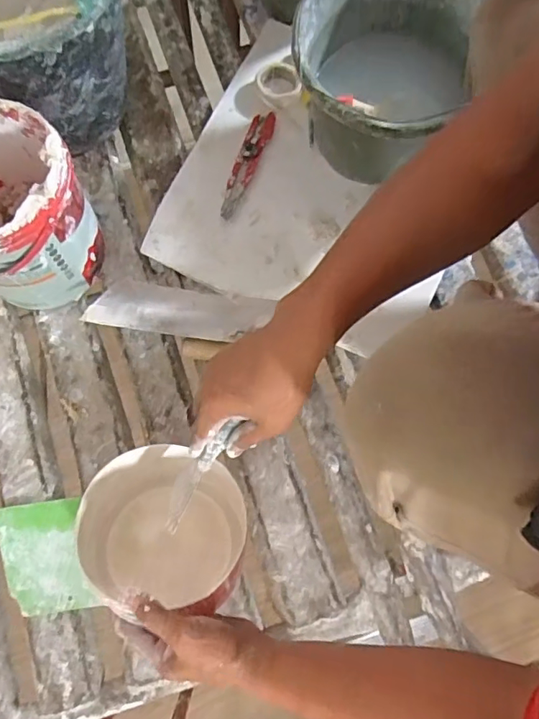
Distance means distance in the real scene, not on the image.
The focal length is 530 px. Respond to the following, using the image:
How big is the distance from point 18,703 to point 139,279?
20.72 inches

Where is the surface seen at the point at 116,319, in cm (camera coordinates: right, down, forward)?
(-18.8, -4.9, 63.4)

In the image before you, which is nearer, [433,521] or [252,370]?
[433,521]

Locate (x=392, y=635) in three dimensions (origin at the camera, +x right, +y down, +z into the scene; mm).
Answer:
(135, 309, 600)

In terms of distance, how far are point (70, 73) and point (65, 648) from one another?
67.4 cm

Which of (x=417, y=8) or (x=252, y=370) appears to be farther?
(x=417, y=8)

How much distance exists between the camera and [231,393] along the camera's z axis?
428mm

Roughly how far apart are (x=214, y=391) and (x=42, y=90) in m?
0.442

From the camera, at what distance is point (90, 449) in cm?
65.1

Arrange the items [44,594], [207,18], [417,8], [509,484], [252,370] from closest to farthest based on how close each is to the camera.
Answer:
[509,484] → [252,370] → [44,594] → [417,8] → [207,18]

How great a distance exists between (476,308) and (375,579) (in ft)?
1.372

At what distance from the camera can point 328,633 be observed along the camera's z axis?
23.68 inches

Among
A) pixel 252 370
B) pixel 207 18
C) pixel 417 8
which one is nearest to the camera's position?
pixel 252 370

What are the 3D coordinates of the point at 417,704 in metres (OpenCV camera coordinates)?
(0.107, 0.253, 0.393)

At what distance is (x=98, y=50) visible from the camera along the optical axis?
63.5 cm

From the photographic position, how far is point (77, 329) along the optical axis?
0.693 meters

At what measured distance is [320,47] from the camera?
2.166ft

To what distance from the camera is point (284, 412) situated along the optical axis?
1.431 ft

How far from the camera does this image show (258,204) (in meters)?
0.726

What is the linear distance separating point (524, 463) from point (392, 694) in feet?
0.794

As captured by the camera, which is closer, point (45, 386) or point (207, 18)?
point (45, 386)

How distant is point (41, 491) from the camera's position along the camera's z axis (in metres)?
0.624

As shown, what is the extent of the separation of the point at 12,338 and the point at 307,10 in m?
0.535
